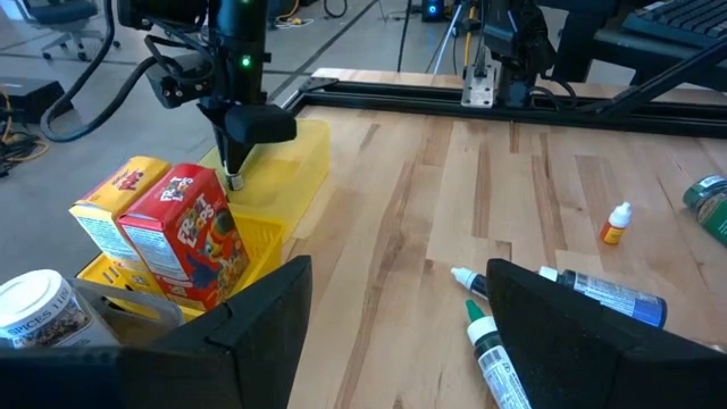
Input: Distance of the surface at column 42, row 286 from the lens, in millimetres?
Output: around 236 millimetres
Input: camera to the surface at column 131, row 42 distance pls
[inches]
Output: around 150.5 inches
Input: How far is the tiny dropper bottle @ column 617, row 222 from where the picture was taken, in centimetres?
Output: around 37.1 centimetres
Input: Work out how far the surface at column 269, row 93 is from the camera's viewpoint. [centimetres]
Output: around 278.3 centimetres
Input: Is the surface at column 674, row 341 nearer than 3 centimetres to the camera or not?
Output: nope
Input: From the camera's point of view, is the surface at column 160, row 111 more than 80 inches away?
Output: yep
